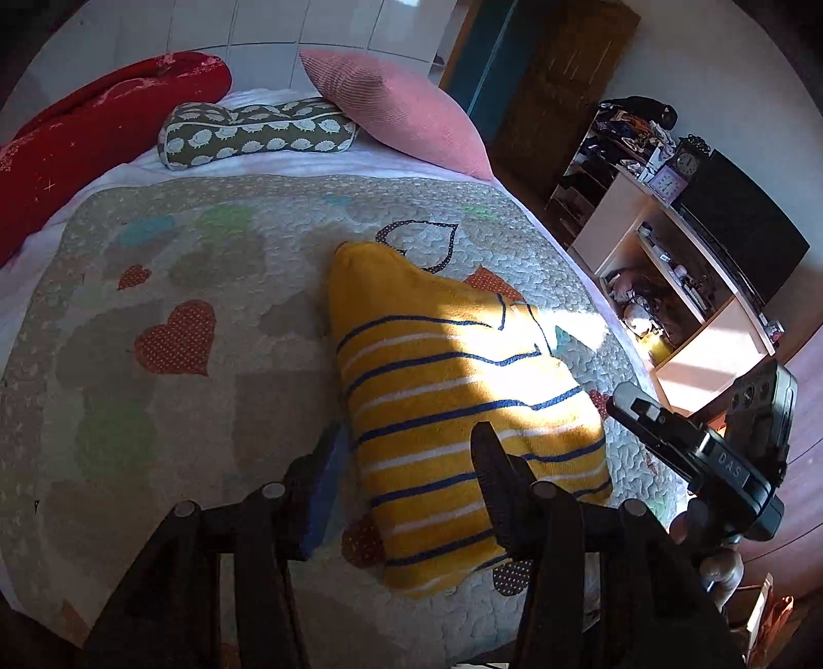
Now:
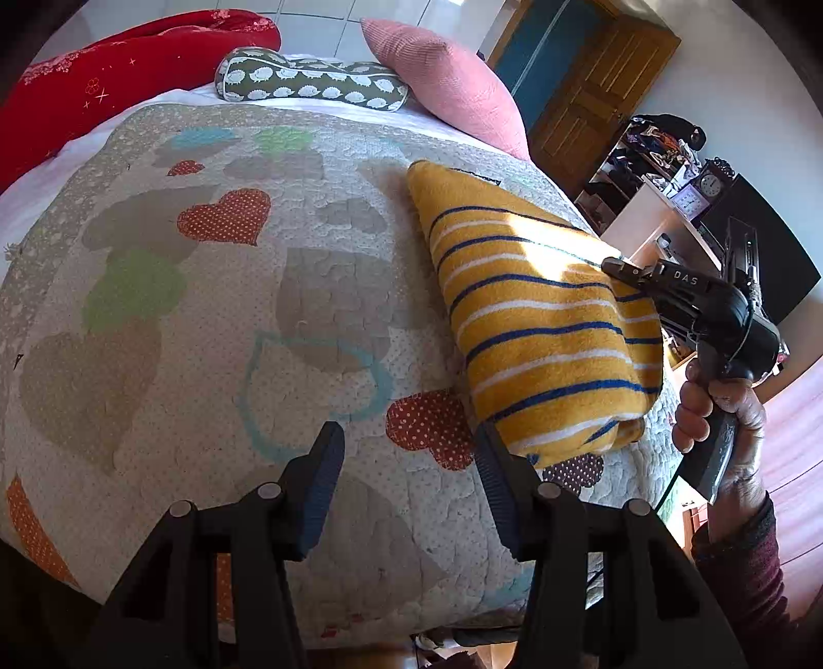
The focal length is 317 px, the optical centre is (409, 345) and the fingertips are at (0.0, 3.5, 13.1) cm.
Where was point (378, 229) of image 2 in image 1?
[321, 333]
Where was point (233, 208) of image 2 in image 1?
[182, 328]
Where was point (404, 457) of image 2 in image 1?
[360, 573]
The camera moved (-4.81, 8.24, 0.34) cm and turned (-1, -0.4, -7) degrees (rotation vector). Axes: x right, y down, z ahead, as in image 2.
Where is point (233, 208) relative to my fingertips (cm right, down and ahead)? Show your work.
In image 1: (182, 328)
Lens distortion: too large to triangulate
Estimated depth ≈ 24.4 cm
Right of the camera ≈ -16.5 cm
Down from the camera ≈ -12.9 cm
From the fingertips = (right, down, depth) - fingertips = (-16.5, -12.9, 24.4) - (0.0, 3.5, 13.1) = (-16.5, -16.4, 11.3) cm
Between the fingers? no
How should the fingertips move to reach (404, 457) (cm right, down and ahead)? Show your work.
In image 1: (360, 573)
Lens distortion: too large to triangulate
Estimated depth ≈ 17.2 cm
Right of the camera ≈ -0.3 cm
Down from the camera ≈ 6.3 cm
From the fingertips = (right, down, depth) - fingertips = (-0.3, 6.3, 17.2) - (0.0, 3.5, 13.1) = (-0.3, 2.8, 4.1) cm
Between the fingers? no
